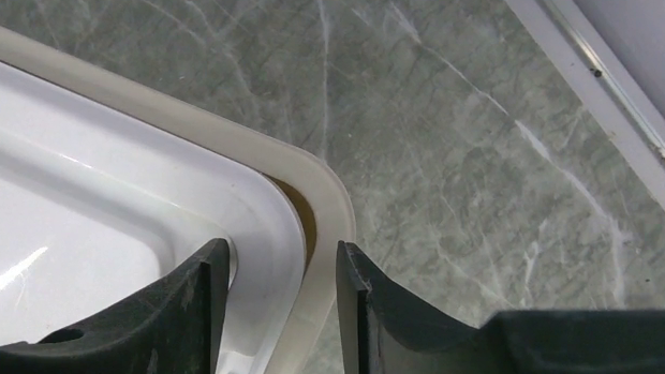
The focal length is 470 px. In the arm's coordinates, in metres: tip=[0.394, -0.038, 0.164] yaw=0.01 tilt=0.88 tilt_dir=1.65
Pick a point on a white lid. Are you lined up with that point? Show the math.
White lid: pixel (26, 204)
Spot straight below the gripper: (283, 254)
Error right in the image ≈ -0.081 m
Error up in the image ≈ 0.017 m
Image right, in the arm's axes = (cos(yaw), sin(yaw)) = (cos(0.01), sin(0.01)) = (1.000, 0.010)
Image up, in the arm's axes = (-sin(yaw), cos(yaw)) = (-0.010, 1.000)
Move = error right × image right + error up × image up = -0.081 × (1.000, 0.010) + 0.017 × (-0.010, 1.000) = (-0.081, 0.016) m
Target = tip + move = (0.394, -0.038) + (-0.081, 0.016) = (0.313, -0.022) m
Length of the move = √((-0.081)² + 0.016²) = 0.083 m
Lined up (within 0.02 m)? 0.083 ≥ 0.02, so no
